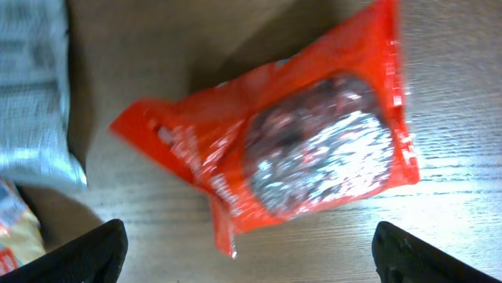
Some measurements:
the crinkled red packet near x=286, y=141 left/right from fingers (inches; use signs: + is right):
0.7
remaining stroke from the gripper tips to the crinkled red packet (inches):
1.7
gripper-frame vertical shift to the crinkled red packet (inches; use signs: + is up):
0.7
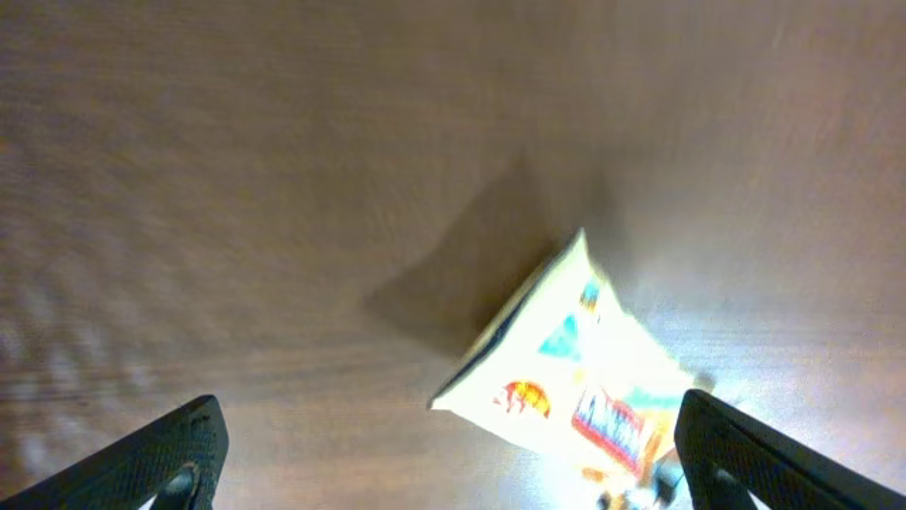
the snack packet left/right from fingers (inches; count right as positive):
2.7
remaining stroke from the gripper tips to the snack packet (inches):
5.6
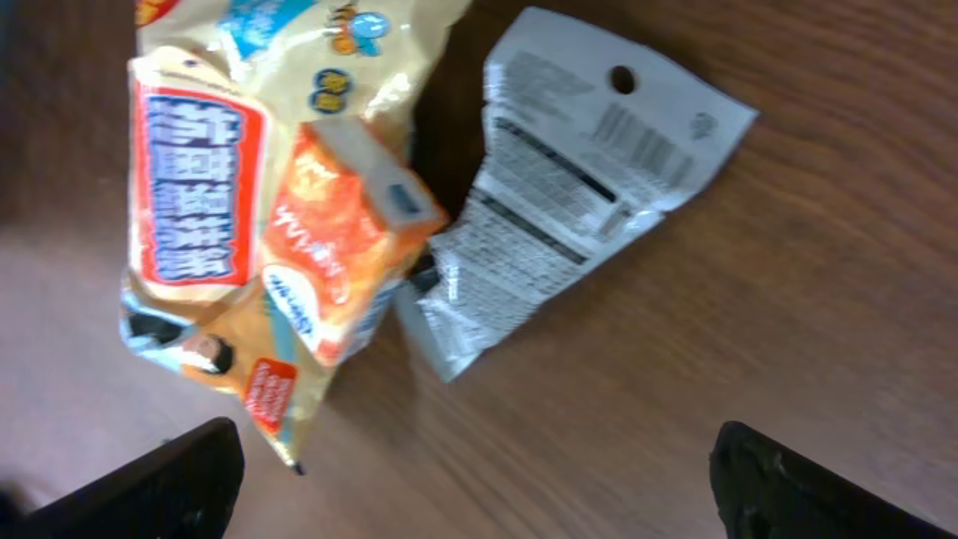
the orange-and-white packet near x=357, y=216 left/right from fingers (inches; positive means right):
-1.4
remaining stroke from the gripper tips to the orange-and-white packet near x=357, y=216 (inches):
2.5
